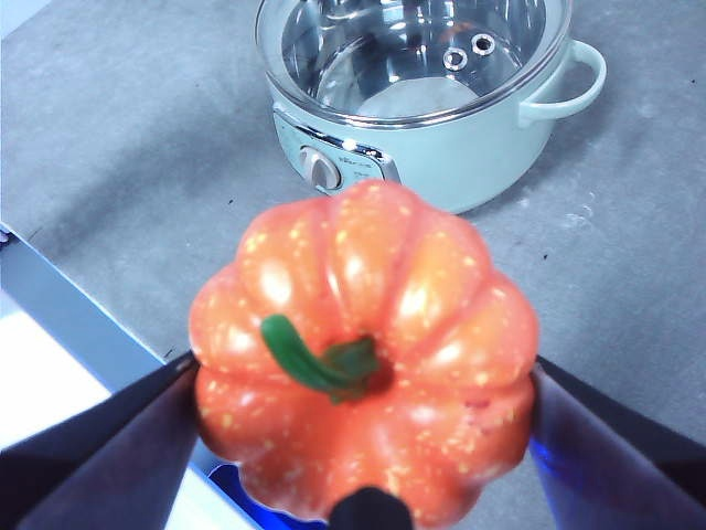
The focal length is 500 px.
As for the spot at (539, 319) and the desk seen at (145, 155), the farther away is the desk seen at (145, 155).
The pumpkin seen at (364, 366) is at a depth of nine centimetres.
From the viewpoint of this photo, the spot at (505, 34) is forty-four centimetres away.
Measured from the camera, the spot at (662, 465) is six centimetres away.
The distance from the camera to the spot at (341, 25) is forty-seven centimetres.
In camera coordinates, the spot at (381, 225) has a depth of ten centimetres.
